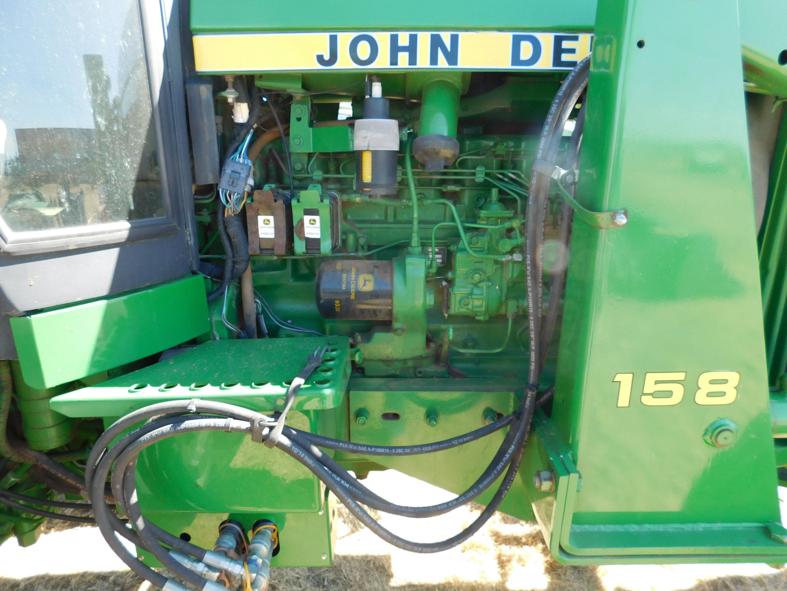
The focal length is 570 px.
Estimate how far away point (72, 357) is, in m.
0.977
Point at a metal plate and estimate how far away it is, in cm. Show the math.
Position in the image: (222, 379)
Endpoints: (52, 400), (349, 365)
Span in the image = √((349 - 52)² + (400 - 365)²) = 299 px
Real span ≈ 53.9 cm
Distance = focal length × real span / span in the image = 570 × 53.9 / 299 = 102.8 cm
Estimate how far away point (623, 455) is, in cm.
94.9
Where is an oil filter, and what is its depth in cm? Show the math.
Position in the image: (355, 289)
Endpoints: (314, 288), (393, 291)
Span in the image = √((393 - 314)² + (291 - 288)²) = 79 px
Real span ≈ 17.9 cm
Distance = focal length × real span / span in the image = 570 × 17.9 / 79 = 129.2 cm
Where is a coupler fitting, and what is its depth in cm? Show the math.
Position in the image: (227, 549)
Endpoints: (224, 571), (231, 519)
Span in the image = √((231 - 224)² + (571 - 519)²) = 52 px
Real span ≈ 9.3 cm
Distance = focal length × real span / span in the image = 570 × 9.3 / 52 = 101.9 cm
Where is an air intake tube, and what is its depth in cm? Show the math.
Position in the image: (438, 125)
Endpoints: (433, 171), (443, 79)
Span in the image = √((443 - 433)² + (171 - 79)²) = 93 px
Real span ≈ 19.4 cm
Distance = focal length × real span / span in the image = 570 × 19.4 / 93 = 118.9 cm
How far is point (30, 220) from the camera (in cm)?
92.9
